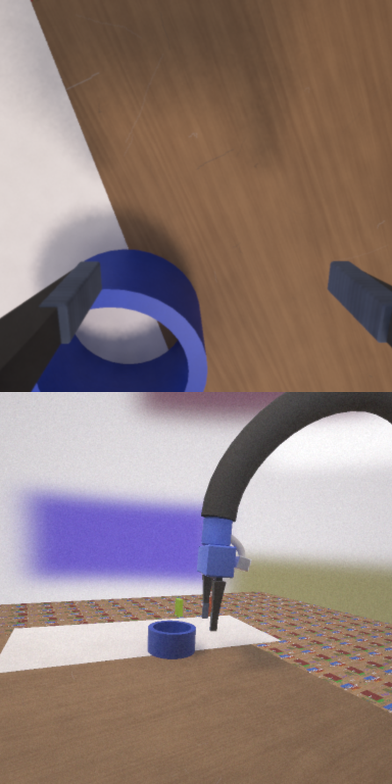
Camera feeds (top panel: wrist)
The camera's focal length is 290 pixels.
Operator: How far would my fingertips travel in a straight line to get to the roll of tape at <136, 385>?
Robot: 4.8 in
